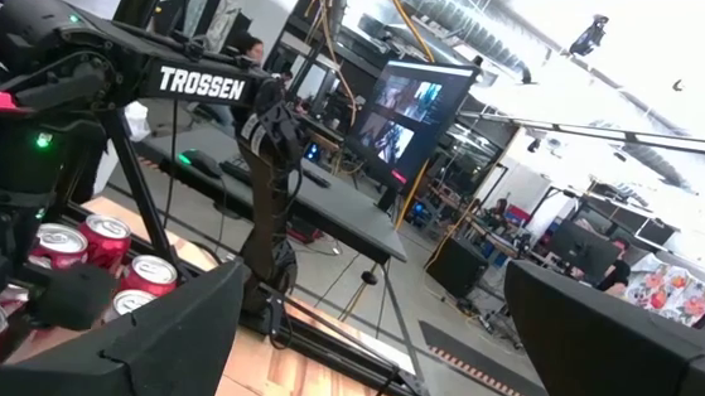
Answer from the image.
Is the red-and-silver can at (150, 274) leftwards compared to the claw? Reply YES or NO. YES
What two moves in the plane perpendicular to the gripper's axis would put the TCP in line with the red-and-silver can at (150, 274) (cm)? left by 23.8 centimetres; down by 19.2 centimetres
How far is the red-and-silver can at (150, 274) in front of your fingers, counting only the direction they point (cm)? 33.0 centimetres
